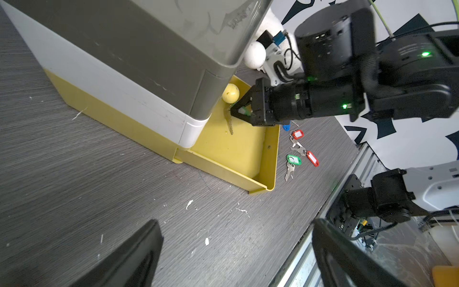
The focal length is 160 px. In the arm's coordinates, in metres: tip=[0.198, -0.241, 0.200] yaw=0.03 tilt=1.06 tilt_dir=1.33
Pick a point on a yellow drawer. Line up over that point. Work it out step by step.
Yellow drawer: pixel (271, 159)
Spot straight below the gripper: (179, 233)
Offset right in the image ≈ 0.154 m
Offset up in the image ≈ 0.123 m
Image right, in the arm's axes = (cos(yaw), sin(yaw)) = (cos(0.03), sin(0.03)) = (1.000, 0.030)
Image up, in the arm's axes = (-sin(yaw), cos(yaw)) = (-0.030, 1.000)
Move = offset right * image right + offset up * image up = 0.154 * (1.000, 0.030) + 0.123 * (-0.030, 1.000) = (0.150, 0.128) m
New position = tip + move = (0.198, -0.241) + (0.150, 0.128) = (0.348, -0.113) m
Length of the move = sqrt(0.150^2 + 0.128^2) = 0.197 m
Lined up to begin with (within 0.02 m)? 0.197 >= 0.02, so no
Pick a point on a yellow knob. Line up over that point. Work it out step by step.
Yellow knob: pixel (230, 93)
Spot straight below the gripper: (179, 233)
Offset right in the image ≈ 0.026 m
Offset up in the image ≈ 0.174 m
Image right, in the arm's axes = (cos(yaw), sin(yaw)) = (cos(0.03), sin(0.03)) = (1.000, 0.030)
Image up, in the arm's axes = (-sin(yaw), cos(yaw)) = (-0.030, 1.000)
Move = offset right * image right + offset up * image up = 0.026 * (1.000, 0.030) + 0.174 * (-0.030, 1.000) = (0.021, 0.175) m
New position = tip + move = (0.198, -0.241) + (0.021, 0.175) = (0.219, -0.066) m
Length of the move = sqrt(0.021^2 + 0.175^2) = 0.176 m
Lined up to begin with (within 0.02 m)? 0.176 >= 0.02, so no
